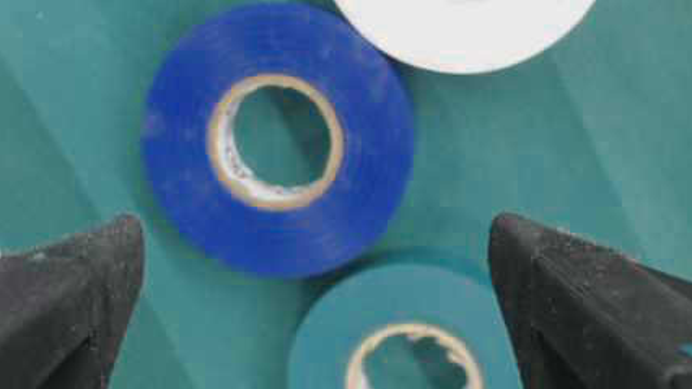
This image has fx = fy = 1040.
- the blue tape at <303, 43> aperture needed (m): 0.073
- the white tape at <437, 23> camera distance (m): 0.266
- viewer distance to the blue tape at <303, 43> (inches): 10.7
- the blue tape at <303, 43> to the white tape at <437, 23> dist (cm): 3.5
